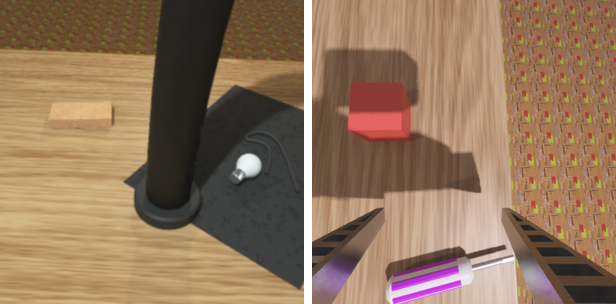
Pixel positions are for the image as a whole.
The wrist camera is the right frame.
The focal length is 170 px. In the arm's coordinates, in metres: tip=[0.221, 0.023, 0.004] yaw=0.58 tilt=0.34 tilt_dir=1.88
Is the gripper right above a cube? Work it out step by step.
Cube: pixel (379, 112)
Where the gripper would land: (442, 207)
Error right in the image ~ -0.045 m
Error up in the image ~ 0.070 m
Image right, in the arm's axes = (cos(yaw), sin(yaw)) = (cos(0.58), sin(0.58)) = (0.836, 0.548)
Image up, in the arm's axes = (-sin(yaw), cos(yaw)) = (-0.548, 0.836)
Move = error right * image right + error up * image up = -0.045 * (0.836, 0.548) + 0.070 * (-0.548, 0.836) = (-0.076, 0.034) m
Goal = tip + move = (0.221, 0.023) + (-0.076, 0.034) = (0.145, 0.057) m
Distance to move = sqrt((-0.076)**2 + 0.034**2) = 0.083 m
Lined up (within 0.02 m)? 0.083 >= 0.02, so no
